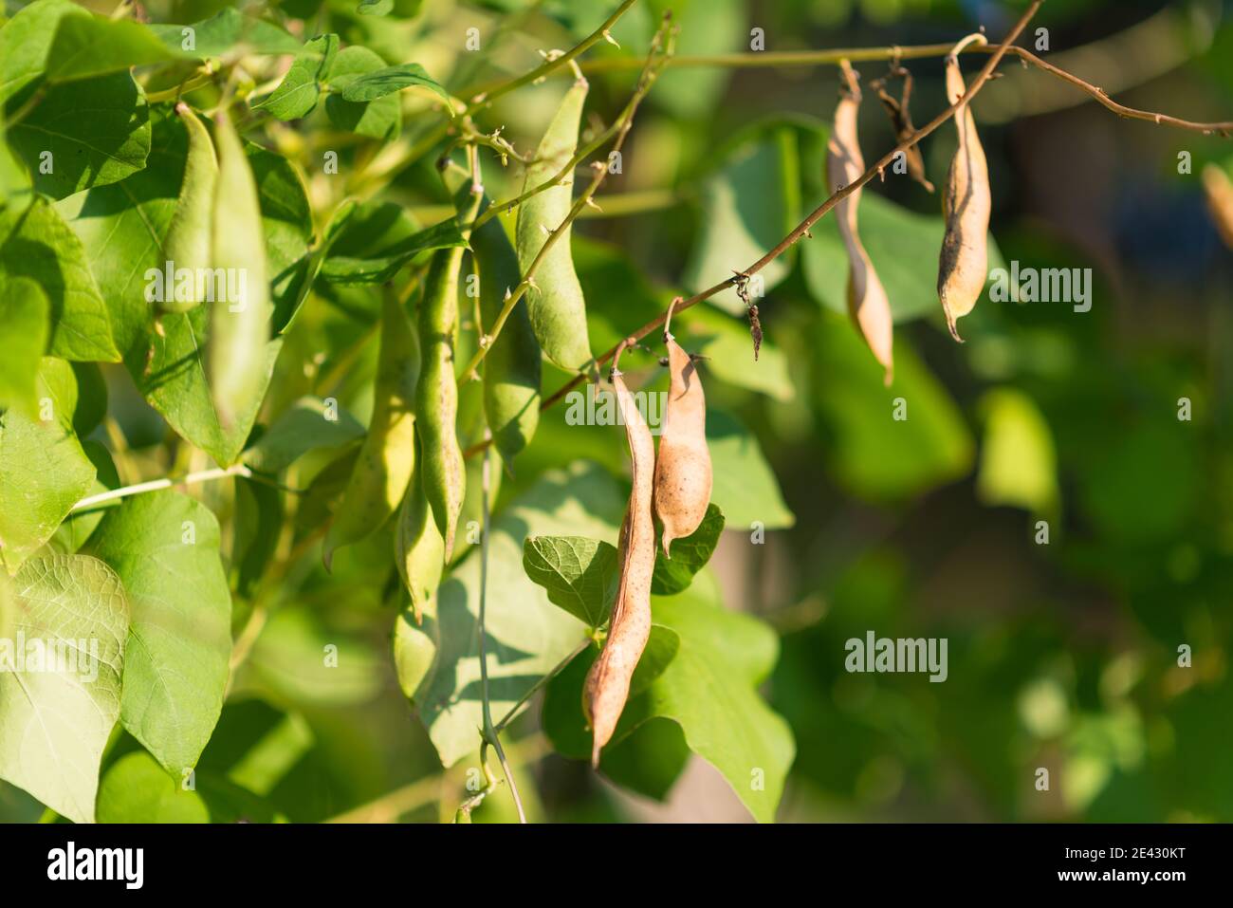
What's the real length of the dried brown bean pod at (630, 583), longest dimension? [millimeters] Just the number.
114

For this image, determine the depth of the dried brown bean pod at (630, 583). [millimeters] Just the number.
428

wondering how long the green bean pod at (442, 381) is
[millimeters] Just the number.
106

Depth reading at the green bean pod at (442, 381)? [millimeters] Just the number.
447

So how far is the dried brown bean pod at (630, 583) from the green bean pod at (442, 381)? [millimeters] Just the number.
78

